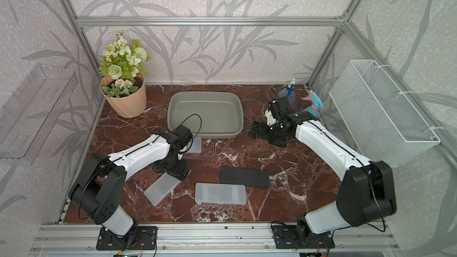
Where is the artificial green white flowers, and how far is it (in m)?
(121, 62), 0.919 m
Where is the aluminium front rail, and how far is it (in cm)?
(82, 239), 75.9 cm
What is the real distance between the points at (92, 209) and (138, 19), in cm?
79.1
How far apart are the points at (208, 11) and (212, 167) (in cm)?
67.9
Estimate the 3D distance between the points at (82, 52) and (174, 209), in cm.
84.0
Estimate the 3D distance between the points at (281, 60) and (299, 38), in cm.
14.6
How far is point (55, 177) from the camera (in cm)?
85.4
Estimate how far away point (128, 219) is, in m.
0.629
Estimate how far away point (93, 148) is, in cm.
98.4
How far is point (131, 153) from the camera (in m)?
0.527
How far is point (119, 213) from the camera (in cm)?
56.5
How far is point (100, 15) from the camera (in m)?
0.957
